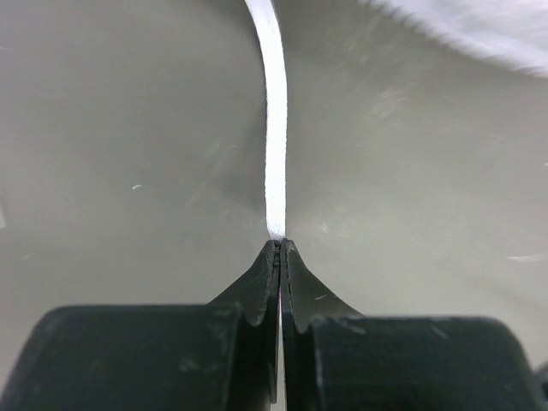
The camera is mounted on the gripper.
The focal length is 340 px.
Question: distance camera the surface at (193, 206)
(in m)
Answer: Roughly 0.161 meters.

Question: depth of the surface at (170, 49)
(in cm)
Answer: Roughly 12.8 centimeters.

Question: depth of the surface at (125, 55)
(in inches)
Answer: Roughly 5.1 inches.

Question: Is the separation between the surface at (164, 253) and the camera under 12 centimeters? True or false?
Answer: False.

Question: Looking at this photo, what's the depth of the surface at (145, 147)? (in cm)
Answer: Roughly 14.8 centimeters.

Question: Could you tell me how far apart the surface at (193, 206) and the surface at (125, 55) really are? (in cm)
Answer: Roughly 7.0 centimeters.

